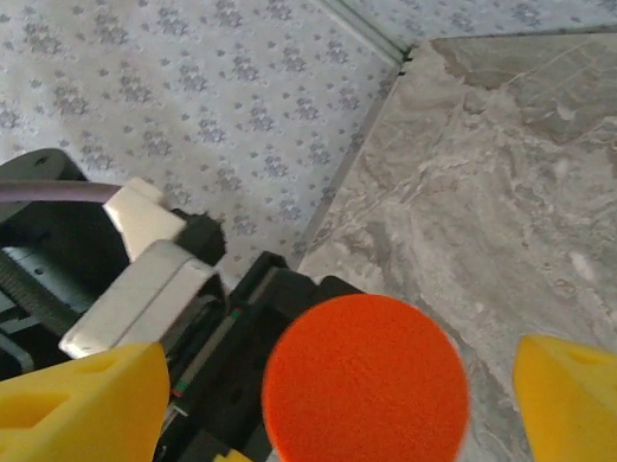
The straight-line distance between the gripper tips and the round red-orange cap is 2.2 cm.
